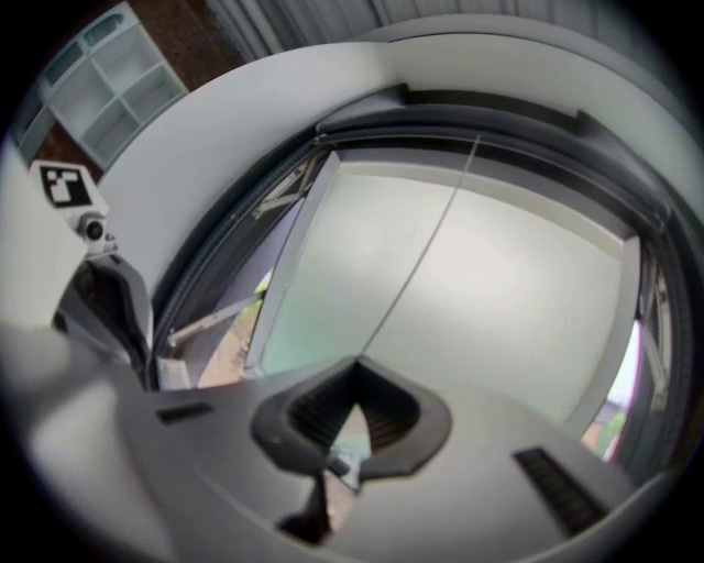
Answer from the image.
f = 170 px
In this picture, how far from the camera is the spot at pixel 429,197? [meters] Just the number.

0.319

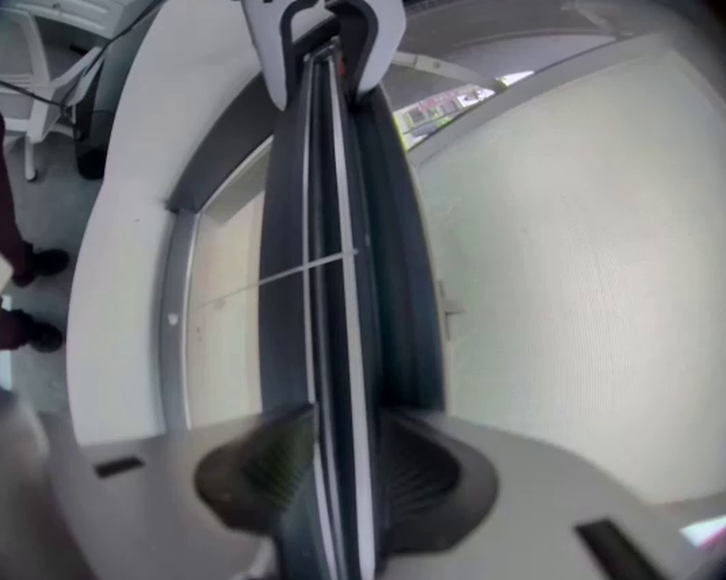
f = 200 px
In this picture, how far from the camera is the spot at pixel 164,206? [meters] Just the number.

0.523

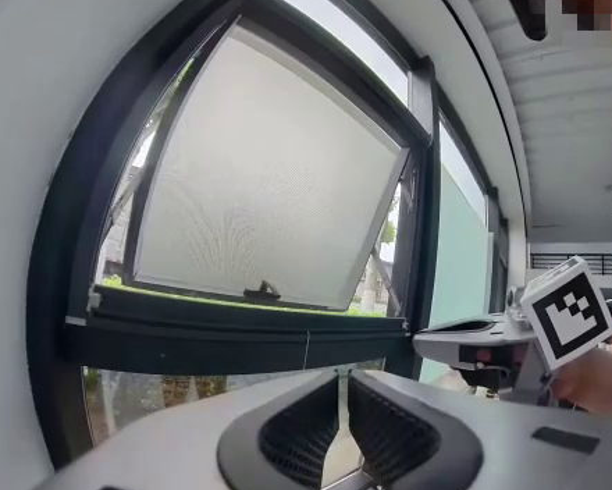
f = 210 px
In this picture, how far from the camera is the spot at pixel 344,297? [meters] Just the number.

0.878

